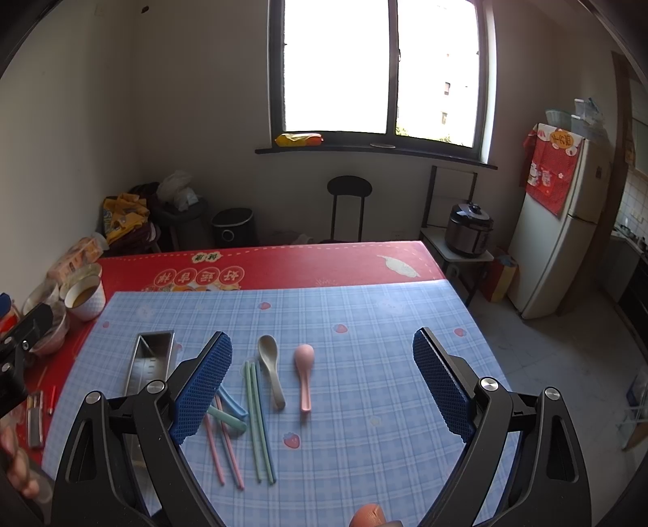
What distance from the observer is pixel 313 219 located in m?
1.48

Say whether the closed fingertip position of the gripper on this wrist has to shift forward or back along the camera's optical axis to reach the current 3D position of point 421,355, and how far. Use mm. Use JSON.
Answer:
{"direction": "back", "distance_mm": 27}

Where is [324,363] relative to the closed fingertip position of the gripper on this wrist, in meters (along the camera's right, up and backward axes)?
(0.007, -0.136, -0.309)

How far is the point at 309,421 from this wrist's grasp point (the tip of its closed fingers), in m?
0.30

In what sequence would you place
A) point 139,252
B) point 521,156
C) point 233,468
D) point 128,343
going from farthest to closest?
point 521,156
point 139,252
point 128,343
point 233,468

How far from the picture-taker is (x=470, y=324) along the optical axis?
19.37 inches

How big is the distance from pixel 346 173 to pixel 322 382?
3.923 feet

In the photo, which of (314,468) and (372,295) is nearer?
(314,468)

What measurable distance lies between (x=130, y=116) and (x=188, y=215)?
2.587ft

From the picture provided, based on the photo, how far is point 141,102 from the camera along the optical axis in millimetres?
936

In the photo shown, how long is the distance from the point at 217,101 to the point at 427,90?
4.149 ft

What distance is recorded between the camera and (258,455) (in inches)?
11.42

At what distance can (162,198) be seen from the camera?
109.2 centimetres

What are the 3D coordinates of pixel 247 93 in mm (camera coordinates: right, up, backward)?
(-380, 928, -1043)

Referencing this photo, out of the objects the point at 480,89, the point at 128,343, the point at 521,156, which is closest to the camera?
the point at 128,343

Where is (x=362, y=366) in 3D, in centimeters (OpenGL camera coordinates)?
(7.9, -17.8, -42.9)

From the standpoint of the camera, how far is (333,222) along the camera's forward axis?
54.55 inches

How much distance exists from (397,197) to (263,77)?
1053 mm

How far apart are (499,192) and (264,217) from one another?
5.507 ft

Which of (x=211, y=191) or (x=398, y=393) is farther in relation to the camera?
(x=211, y=191)

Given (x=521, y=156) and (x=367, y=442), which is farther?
(x=521, y=156)

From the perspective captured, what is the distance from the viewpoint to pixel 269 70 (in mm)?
1018

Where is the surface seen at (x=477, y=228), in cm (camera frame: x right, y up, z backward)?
(84.4, 21.6, -113.9)

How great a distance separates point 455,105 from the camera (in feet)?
4.04

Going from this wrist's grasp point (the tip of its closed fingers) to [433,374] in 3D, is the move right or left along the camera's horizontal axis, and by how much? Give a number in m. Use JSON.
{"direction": "right", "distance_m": 0.045}

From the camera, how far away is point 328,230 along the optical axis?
1.52 meters

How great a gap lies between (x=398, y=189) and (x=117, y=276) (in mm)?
1478
